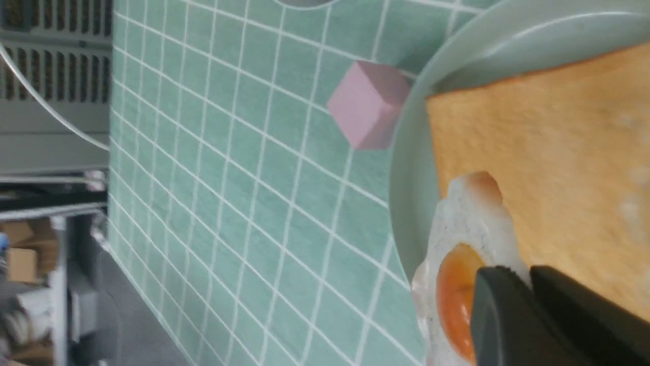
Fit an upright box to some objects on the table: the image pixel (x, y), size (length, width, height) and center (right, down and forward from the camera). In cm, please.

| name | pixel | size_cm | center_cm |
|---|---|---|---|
| pink cube | [366, 104] | [3.7, 3.4, 4.3] | [3.4, -4.3, 26.3] |

